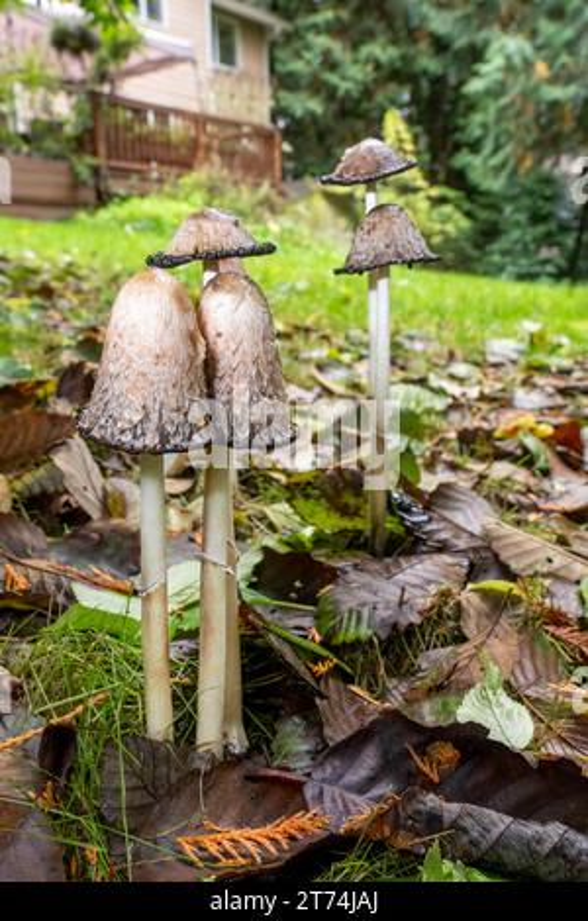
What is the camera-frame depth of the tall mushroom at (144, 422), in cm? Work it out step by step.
Edges: (194, 306), (146, 734)
Real size across the line of sight ≈ 13.9 cm
Size in the image = sqrt((194 - 146)^2 + (734 - 306)^2) = 431 px
Focal length ≈ 770 px
Depth = focal length * real size / size in the image = 770 * 13.9 / 431 = 24.8 cm
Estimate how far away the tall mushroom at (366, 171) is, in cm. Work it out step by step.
Edges: (400, 152), (371, 548)
Real size across the line of sight ≈ 22.7 cm
Size in the image = sqrt((400 - 371)^2 + (548 - 152)^2) = 397 px
Depth = focal length * real size / size in the image = 770 * 22.7 / 397 = 44.0 cm
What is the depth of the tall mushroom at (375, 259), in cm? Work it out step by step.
Edges: (426, 242), (370, 544)
Real size across the line of sight ≈ 16.8 cm
Size in the image = sqrt((426 - 370)^2 + (544 - 242)^2) = 307 px
Depth = focal length * real size / size in the image = 770 * 16.8 / 307 = 42.1 cm
